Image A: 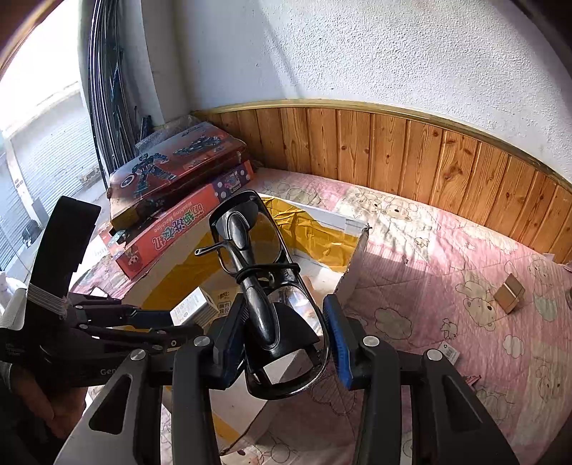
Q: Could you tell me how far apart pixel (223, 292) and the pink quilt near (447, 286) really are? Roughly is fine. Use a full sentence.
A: The pink quilt near (447, 286) lies at a distance from pixel (223, 292) of about 0.39 m.
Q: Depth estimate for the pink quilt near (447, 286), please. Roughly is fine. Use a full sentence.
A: The depth at the pink quilt near (447, 286) is 0.31 m.
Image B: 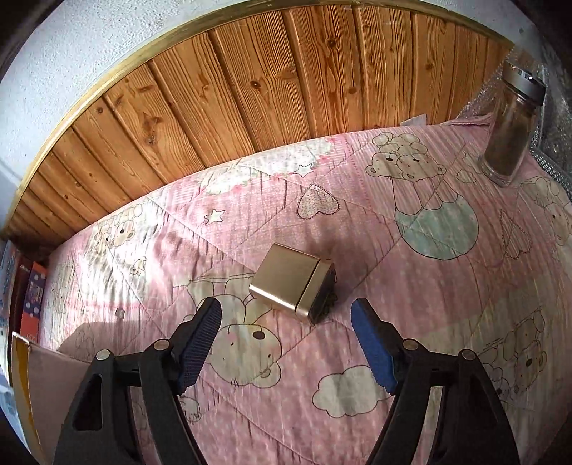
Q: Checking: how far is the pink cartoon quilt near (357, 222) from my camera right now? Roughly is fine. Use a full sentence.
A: In this image, the depth of the pink cartoon quilt near (357, 222) is roughly 0.22 m.
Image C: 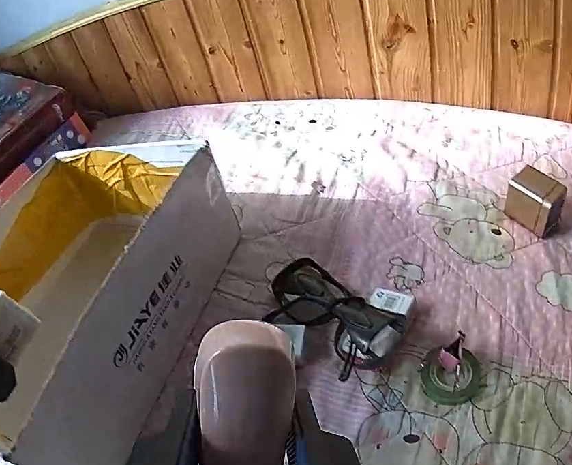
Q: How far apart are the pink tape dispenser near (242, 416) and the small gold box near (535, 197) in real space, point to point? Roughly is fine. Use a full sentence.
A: The small gold box near (535, 197) lies at a distance from the pink tape dispenser near (242, 416) of about 0.38 m.
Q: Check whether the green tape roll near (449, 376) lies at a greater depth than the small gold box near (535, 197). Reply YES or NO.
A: NO
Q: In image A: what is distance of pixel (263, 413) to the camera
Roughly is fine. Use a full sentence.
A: The camera is separated from pixel (263, 413) by 0.14 m.
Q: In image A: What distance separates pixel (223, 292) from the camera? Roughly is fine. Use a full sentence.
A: The depth of pixel (223, 292) is 0.33 m.
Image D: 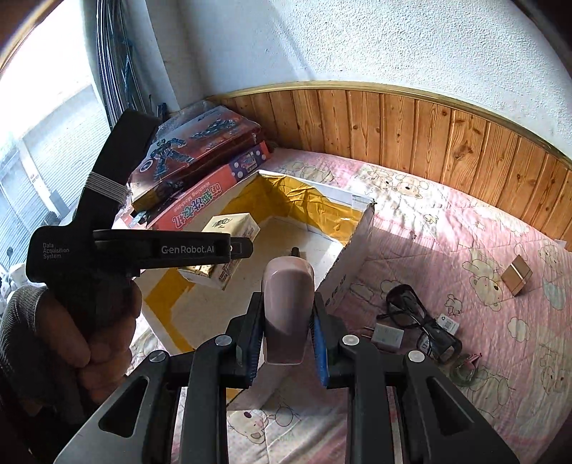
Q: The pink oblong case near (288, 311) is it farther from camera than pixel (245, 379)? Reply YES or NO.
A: YES
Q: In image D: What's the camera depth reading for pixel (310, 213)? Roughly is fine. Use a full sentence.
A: In camera coordinates, pixel (310, 213) has a depth of 0.39 m.
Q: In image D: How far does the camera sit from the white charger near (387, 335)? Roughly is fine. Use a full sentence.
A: Seen from the camera, the white charger near (387, 335) lies at a depth of 0.25 m.
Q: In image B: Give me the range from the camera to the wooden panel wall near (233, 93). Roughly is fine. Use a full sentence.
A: The picture puts the wooden panel wall near (233, 93) at a depth of 0.24 m.
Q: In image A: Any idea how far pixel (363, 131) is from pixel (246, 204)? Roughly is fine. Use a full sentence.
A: The Euclidean distance from pixel (363, 131) to pixel (246, 204) measures 0.47 m.
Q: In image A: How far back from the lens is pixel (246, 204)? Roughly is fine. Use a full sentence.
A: The estimated depth of pixel (246, 204) from the camera is 0.16 m.
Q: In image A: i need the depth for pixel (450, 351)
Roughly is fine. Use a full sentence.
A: The distance from the camera to pixel (450, 351) is 0.22 m.
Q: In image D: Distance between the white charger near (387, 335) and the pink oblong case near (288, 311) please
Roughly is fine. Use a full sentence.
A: A string stretched from the white charger near (387, 335) to the pink oblong case near (288, 311) would measure 0.22 m.
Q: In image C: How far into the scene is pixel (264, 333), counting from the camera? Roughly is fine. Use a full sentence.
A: From where the picture was taken, pixel (264, 333) is about 0.10 m away.
